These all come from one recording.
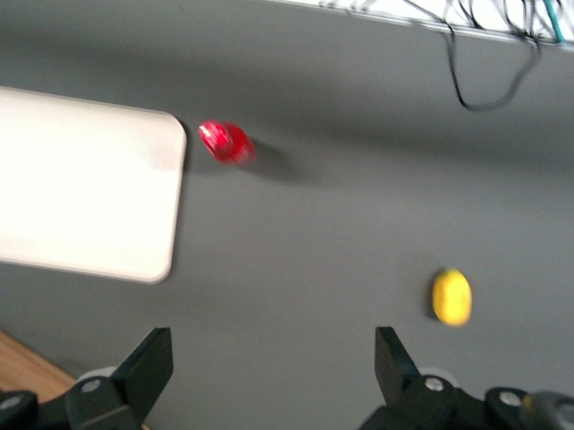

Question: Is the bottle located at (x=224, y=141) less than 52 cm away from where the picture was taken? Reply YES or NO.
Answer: YES.

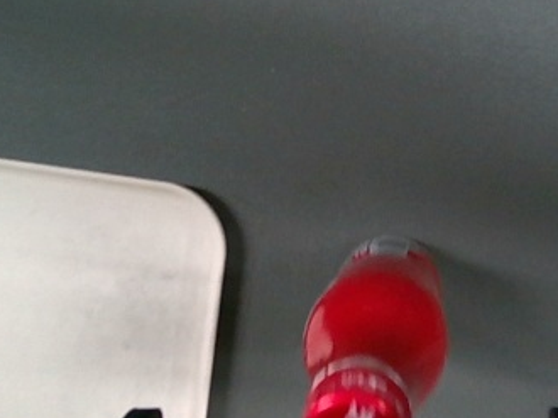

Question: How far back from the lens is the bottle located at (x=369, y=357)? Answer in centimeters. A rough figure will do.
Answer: 18 cm.

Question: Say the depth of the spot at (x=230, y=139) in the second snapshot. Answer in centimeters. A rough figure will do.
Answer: 34 cm.

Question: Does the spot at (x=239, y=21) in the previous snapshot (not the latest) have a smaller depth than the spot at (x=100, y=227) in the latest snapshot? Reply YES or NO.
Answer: NO.

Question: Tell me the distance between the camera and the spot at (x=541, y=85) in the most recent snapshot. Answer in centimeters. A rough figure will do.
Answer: 31 cm.

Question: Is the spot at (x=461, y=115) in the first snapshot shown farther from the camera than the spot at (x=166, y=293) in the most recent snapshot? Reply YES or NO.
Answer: YES.

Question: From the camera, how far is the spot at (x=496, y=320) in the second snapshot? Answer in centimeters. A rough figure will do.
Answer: 33 cm.

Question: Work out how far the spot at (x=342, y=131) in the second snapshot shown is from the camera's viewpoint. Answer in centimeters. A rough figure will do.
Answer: 33 cm.

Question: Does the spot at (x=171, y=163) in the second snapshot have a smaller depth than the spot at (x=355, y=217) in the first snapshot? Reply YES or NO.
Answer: YES.

